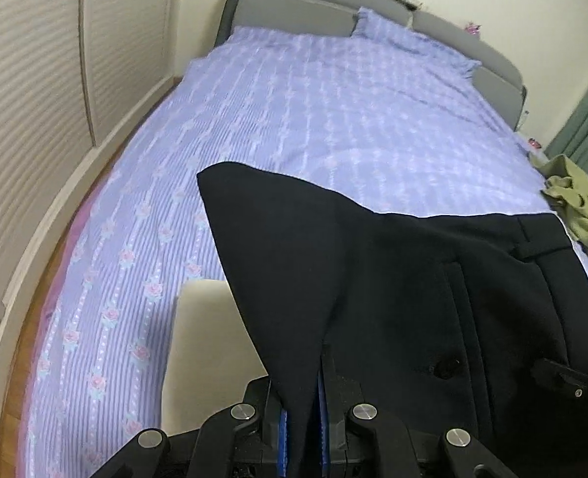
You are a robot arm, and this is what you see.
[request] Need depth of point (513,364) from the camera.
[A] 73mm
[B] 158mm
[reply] B
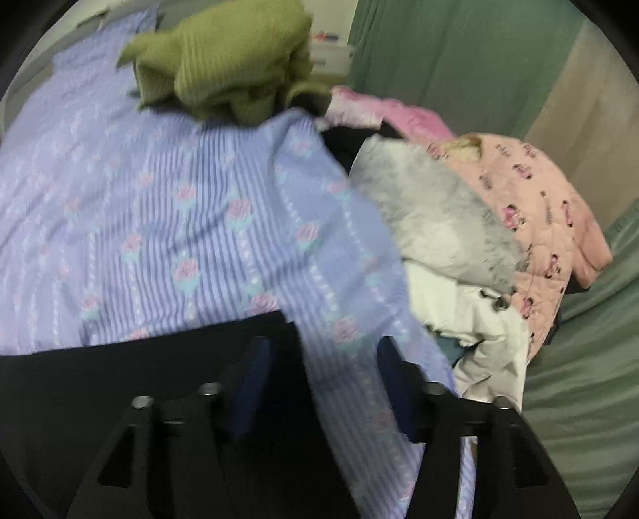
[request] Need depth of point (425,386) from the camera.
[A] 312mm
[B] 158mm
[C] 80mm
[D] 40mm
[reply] C
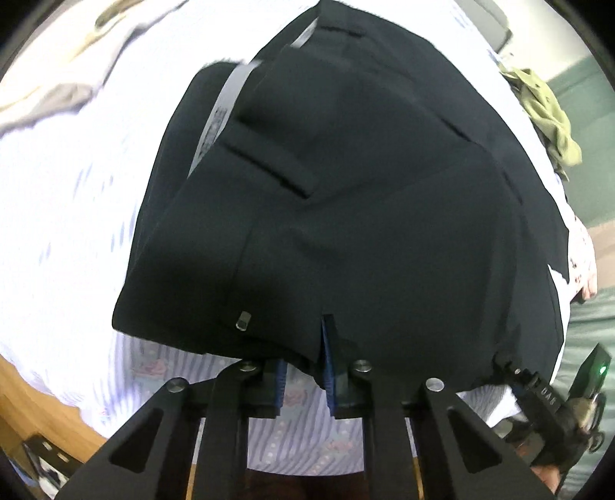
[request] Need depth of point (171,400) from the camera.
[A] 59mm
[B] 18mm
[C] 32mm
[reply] A
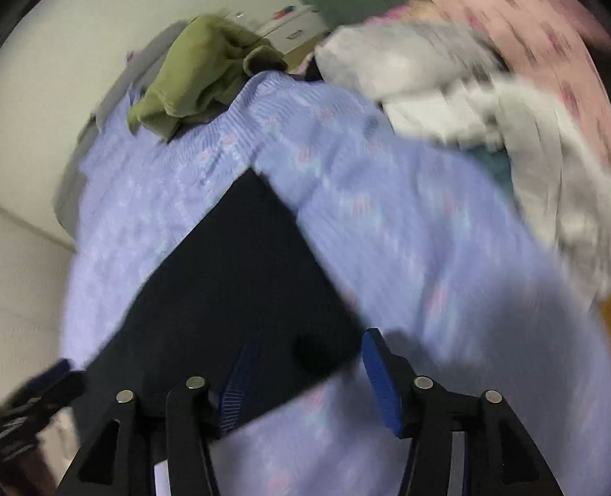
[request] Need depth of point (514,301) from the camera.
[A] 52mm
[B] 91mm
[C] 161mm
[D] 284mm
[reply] B
